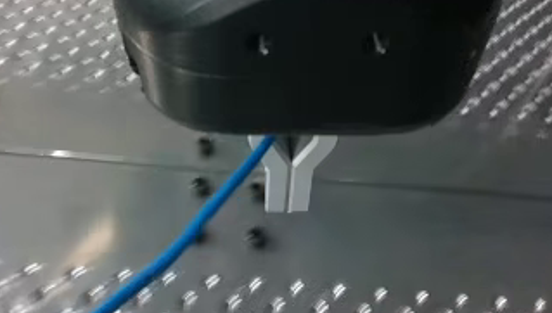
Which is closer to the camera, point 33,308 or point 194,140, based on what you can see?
point 33,308

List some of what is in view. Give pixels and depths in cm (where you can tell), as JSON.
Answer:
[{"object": "blue cable", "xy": [163, 261]}, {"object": "perforated table", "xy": [438, 293], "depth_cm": 25.5}]

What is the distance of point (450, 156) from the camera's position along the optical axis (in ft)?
1.066

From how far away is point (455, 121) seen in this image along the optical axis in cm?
34.9

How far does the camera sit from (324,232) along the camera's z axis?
27.0cm

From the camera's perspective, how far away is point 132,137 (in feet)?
0.967

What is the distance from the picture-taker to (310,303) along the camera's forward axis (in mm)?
240

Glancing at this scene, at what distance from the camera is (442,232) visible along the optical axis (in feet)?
0.925

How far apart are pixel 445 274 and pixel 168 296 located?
13.6 cm

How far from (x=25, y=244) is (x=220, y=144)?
11.6 centimetres

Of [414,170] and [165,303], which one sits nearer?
[165,303]

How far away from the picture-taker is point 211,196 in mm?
273

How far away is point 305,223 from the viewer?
27.1cm

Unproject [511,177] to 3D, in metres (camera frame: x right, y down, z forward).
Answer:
(0.140, 0.013, 0.321)

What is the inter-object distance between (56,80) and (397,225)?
0.218 m

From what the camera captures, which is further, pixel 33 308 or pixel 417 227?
pixel 417 227

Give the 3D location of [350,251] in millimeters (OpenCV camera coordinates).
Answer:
(37, 48, 264)

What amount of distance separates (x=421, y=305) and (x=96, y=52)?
0.249m
